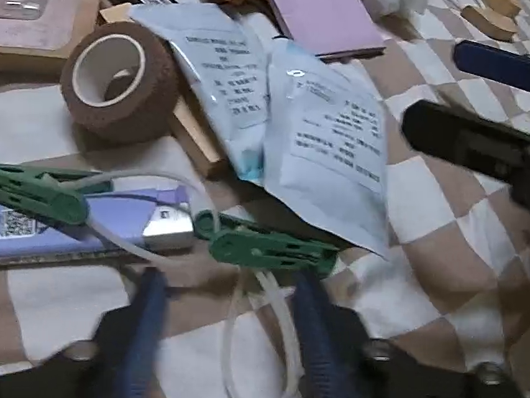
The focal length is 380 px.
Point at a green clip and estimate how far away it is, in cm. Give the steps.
Position in the image: (246, 244)
Endpoints: (257, 267), (268, 229)
Size in the image = √((268 - 257)² + (267 - 229)²) = 40 px
Actual size ≈ 1.3 cm
Distance from the camera = focal length · actual size / size in the image = 380 · 1.3 / 40 = 12.3 cm
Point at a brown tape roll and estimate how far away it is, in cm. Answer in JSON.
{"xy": [122, 75], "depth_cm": 13.2}
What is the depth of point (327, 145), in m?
0.144
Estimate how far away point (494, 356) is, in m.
0.132
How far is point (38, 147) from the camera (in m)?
0.138
